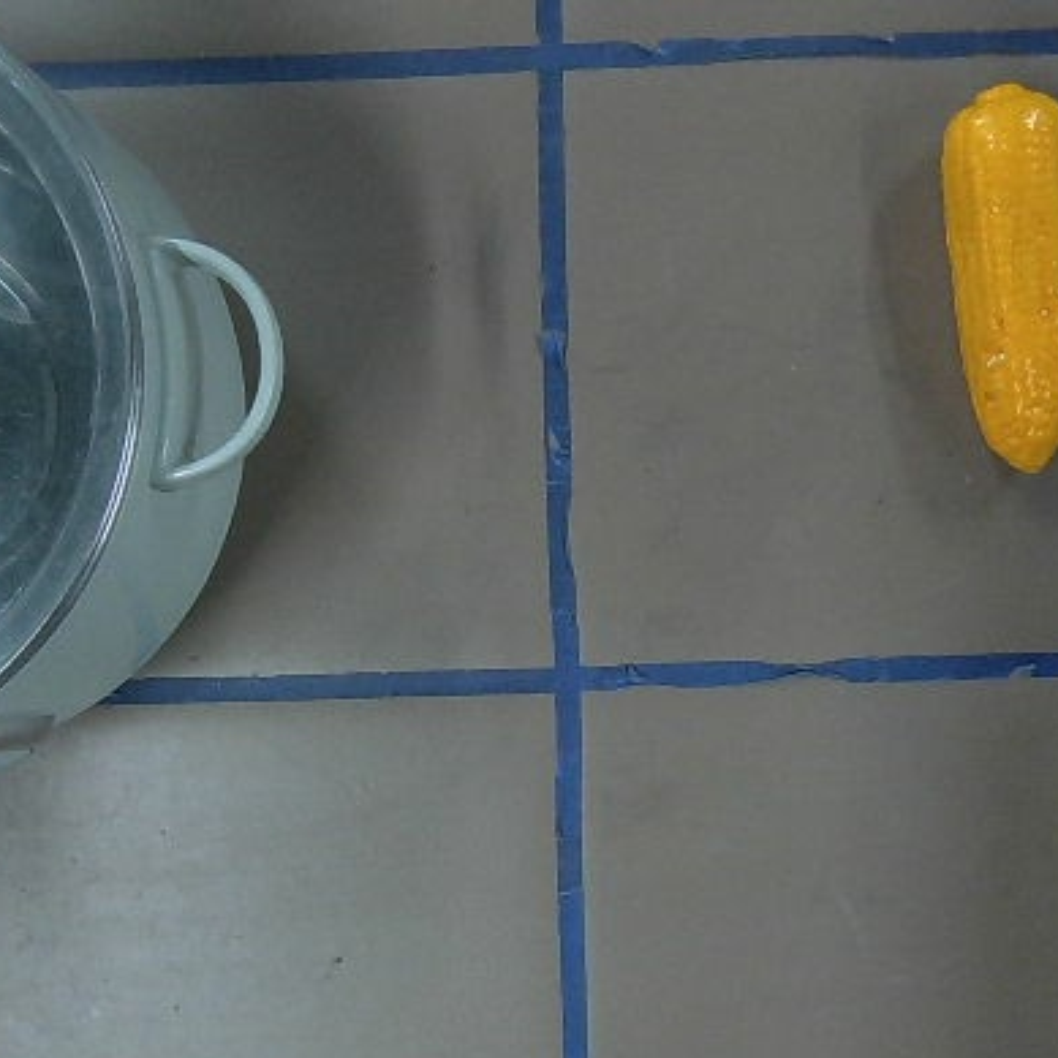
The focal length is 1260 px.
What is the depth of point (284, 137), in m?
0.481
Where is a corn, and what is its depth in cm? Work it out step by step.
Location: (1015, 273)
Edge pixels: (1003, 85), (1033, 470)
Size in pixels = √((1033 - 1003)² + (470 - 85)²) = 386 px
Real size ≈ 13.8 cm
Depth = focal length × real size / size in pixels = 1260 × 13.8 / 386 = 45.0 cm
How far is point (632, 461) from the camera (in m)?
0.486
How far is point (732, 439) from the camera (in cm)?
48.5
